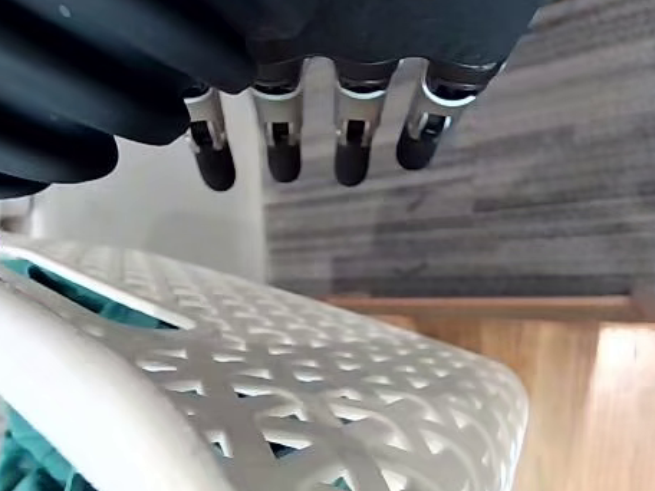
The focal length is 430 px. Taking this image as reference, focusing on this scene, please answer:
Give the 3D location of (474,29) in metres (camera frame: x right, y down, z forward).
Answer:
(0.020, -0.029, 0.063)

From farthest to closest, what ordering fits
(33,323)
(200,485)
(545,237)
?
(545,237)
(33,323)
(200,485)

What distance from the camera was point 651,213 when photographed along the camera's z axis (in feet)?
1.657

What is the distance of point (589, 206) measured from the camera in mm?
537

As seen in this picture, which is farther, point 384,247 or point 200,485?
point 384,247

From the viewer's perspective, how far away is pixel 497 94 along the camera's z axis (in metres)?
0.608

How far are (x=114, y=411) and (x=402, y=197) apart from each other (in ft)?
2.105

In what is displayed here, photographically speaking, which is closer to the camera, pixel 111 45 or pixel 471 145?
pixel 111 45

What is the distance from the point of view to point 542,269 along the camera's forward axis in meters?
0.556

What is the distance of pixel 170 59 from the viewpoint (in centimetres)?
4.8

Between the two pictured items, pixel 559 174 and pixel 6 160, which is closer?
pixel 6 160

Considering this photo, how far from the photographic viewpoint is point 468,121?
24.66 inches

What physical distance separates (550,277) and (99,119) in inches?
22.88

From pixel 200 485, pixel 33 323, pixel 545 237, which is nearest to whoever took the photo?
pixel 200 485

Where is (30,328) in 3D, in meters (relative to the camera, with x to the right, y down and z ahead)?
(-0.048, 0.013, 0.067)

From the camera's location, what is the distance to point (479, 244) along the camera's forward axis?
0.601 meters

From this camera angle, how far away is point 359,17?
59 millimetres

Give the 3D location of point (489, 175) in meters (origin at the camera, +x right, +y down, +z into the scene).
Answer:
(0.213, -0.091, 0.604)

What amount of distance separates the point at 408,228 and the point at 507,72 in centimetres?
23.6

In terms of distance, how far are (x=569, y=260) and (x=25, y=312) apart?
58.1 cm

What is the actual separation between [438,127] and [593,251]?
453mm

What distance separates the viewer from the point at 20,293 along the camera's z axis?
0.082m

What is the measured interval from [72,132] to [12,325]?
0.033 meters
